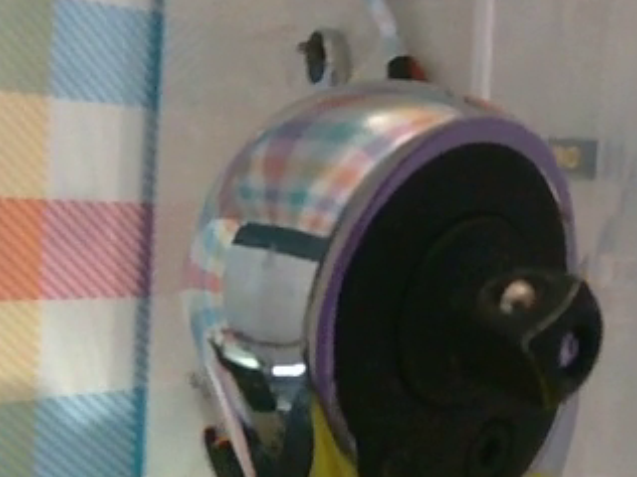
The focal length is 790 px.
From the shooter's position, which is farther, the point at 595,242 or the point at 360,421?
the point at 595,242

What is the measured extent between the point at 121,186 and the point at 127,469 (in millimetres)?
266

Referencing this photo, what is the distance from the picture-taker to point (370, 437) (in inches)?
2.21

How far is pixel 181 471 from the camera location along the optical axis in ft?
2.121

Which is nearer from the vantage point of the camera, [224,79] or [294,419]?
[294,419]

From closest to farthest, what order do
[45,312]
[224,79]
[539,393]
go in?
[539,393] → [224,79] → [45,312]

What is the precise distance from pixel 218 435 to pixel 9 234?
0.880 feet

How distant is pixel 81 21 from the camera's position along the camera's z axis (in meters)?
0.716

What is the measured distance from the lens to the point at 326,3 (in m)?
0.472

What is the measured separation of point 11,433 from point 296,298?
0.731 m

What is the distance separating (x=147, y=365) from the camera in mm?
774

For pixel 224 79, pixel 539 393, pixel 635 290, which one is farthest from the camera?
pixel 224 79

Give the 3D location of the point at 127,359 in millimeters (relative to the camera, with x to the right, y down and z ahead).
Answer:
(-174, 112, 764)

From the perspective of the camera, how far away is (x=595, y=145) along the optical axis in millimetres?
299

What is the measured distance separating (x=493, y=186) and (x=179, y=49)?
631mm

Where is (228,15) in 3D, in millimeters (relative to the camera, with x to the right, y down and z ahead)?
(-64, -162, 586)

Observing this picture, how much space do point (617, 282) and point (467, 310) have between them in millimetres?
256

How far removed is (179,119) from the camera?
25.88 inches

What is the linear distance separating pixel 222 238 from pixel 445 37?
337 mm

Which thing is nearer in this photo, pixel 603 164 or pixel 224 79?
pixel 603 164

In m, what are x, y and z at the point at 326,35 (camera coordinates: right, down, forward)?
(0.006, -0.119, 0.466)

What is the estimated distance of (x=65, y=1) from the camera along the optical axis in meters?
0.708

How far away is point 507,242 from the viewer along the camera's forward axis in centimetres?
6.0
